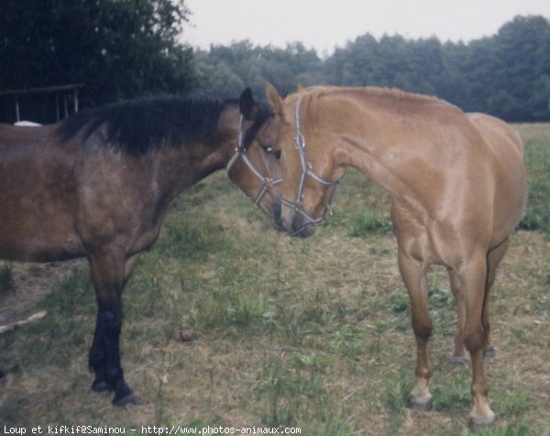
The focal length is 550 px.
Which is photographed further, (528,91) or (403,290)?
(528,91)

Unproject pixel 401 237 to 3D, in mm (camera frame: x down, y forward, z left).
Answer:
(125, 3613, -827)

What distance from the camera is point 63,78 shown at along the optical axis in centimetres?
2036

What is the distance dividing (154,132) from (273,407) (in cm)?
201

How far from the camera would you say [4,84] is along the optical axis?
17.8 metres

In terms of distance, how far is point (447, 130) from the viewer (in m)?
3.35

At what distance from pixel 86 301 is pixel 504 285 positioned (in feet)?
14.3

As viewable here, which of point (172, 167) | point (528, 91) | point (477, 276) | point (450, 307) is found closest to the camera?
point (477, 276)

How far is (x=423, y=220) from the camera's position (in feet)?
11.1

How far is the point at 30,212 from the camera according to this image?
12.8 feet

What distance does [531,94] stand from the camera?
43.6m

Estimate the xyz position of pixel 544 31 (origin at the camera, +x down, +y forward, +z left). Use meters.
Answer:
(-16.27, 48.50, -23.61)

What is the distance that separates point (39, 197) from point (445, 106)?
9.22ft

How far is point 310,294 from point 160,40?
18.3 meters

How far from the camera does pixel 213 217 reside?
9.02 meters

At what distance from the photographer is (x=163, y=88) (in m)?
21.9

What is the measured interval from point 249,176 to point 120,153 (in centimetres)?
91

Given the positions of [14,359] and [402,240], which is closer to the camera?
[402,240]

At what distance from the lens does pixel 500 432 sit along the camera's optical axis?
3086 mm

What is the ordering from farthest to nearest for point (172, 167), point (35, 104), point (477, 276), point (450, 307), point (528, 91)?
1. point (528, 91)
2. point (35, 104)
3. point (450, 307)
4. point (172, 167)
5. point (477, 276)

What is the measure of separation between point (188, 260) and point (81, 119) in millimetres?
3168

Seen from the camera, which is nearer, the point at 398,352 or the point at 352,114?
the point at 352,114

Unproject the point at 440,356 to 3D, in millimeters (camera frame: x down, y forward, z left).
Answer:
(1119, 4484, -1338)
